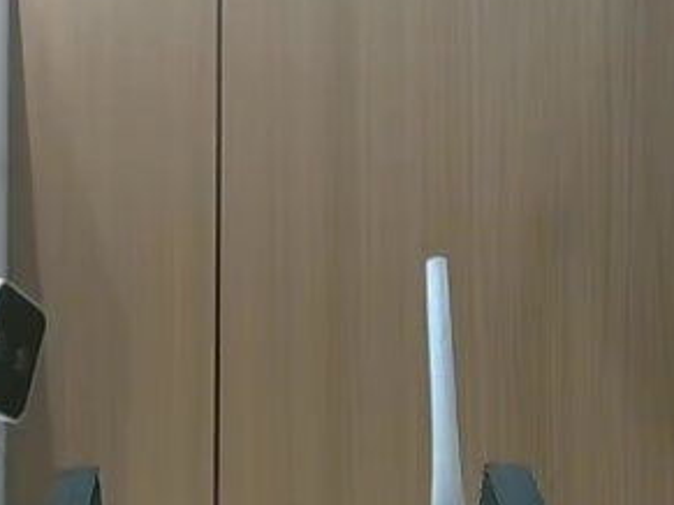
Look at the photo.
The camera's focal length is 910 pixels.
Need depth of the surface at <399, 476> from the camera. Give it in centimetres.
~49.4 cm.
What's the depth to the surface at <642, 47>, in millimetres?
~406 mm.
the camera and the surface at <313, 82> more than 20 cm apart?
Yes.
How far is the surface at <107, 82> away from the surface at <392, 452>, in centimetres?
~40.0 cm.
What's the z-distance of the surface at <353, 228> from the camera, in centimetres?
~52.6 cm.
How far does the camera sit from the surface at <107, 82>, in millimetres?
~727 mm.
